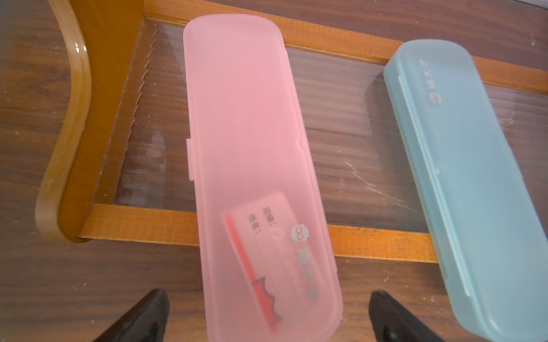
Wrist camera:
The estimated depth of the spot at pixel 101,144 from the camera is 126 millimetres.
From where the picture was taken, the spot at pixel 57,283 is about 126 millimetres away.
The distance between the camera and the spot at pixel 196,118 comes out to 129 millimetres.
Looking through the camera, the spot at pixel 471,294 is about 125 millimetres away.
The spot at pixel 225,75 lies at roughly 140 millimetres from the camera.
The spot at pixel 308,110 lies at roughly 176 millimetres from the camera.
